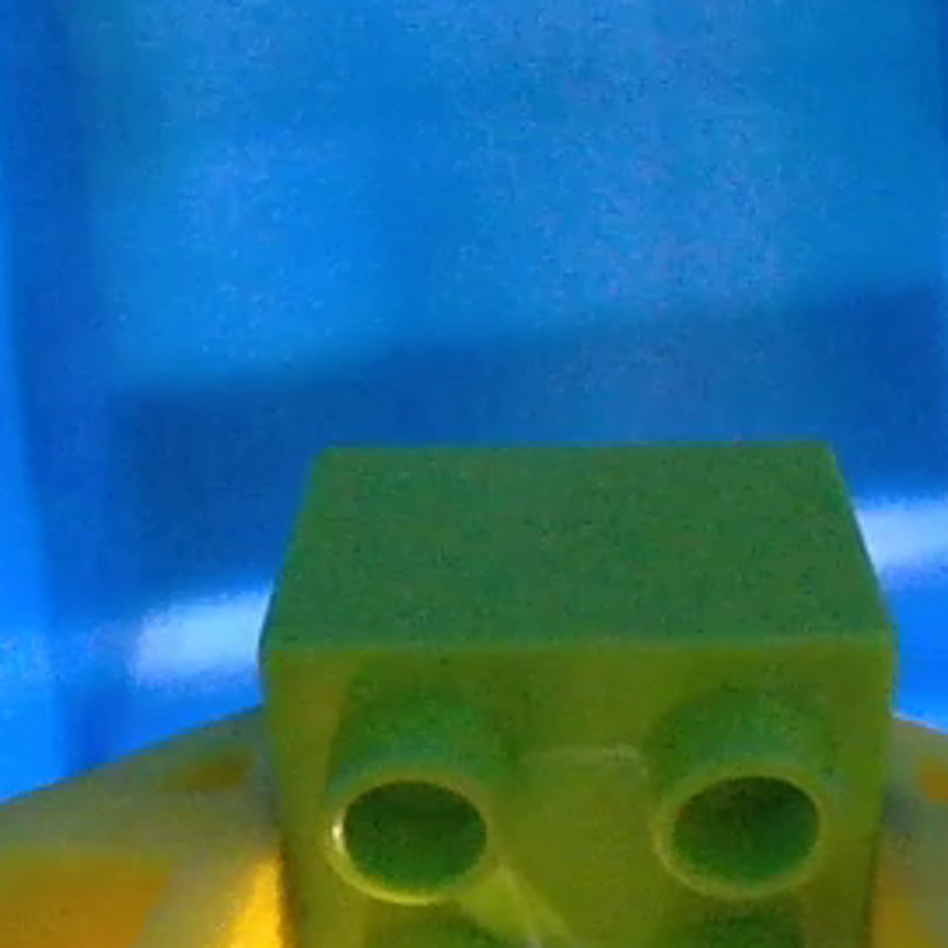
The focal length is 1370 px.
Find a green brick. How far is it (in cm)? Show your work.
Pixel: (575, 687)
Endpoints: (279, 789), (880, 782)
Span in pixels = √((880 - 279)² + (789 - 782)²) = 601 px
Actual span ≈ 3.2 cm
Distance from the camera = focal length × actual span / span in pixels = 1370 × 3.2 / 601 = 7.3 cm
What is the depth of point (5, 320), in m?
0.150
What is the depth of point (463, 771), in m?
0.068
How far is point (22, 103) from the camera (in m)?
0.167
